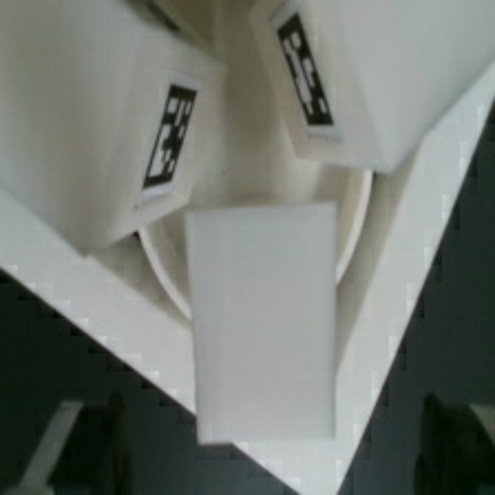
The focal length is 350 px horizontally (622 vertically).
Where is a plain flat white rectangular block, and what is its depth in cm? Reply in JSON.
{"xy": [270, 321], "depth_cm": 8.3}
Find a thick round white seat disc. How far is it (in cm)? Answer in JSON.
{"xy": [160, 261], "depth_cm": 14.4}
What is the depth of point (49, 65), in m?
0.075
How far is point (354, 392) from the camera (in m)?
0.158
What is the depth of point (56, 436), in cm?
7.1
